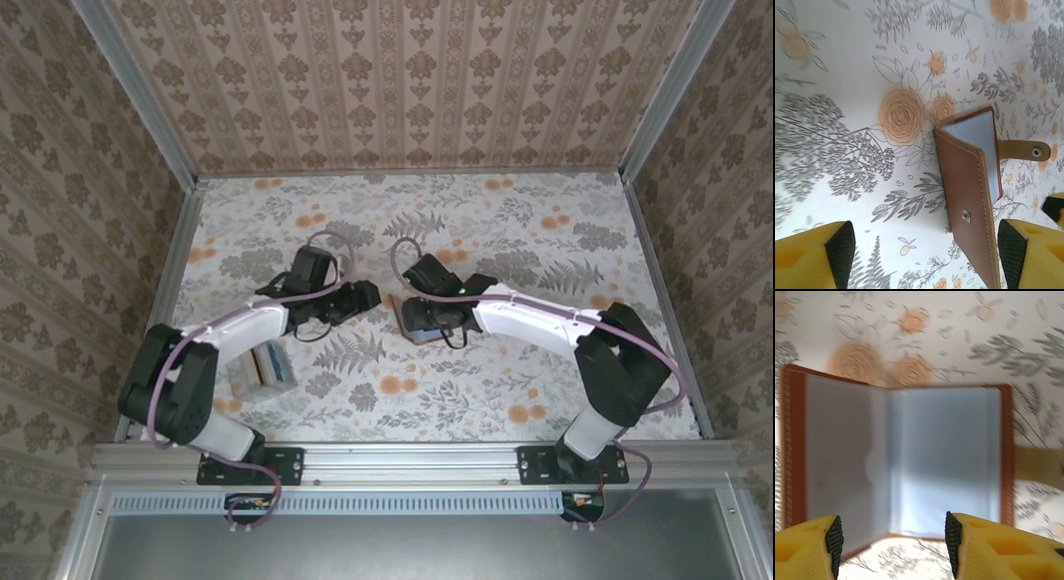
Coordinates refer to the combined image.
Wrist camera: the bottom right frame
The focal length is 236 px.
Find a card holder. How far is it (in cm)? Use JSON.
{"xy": [895, 466], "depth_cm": 16.6}
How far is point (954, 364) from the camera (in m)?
0.159
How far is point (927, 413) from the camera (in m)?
0.162
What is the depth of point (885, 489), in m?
0.165
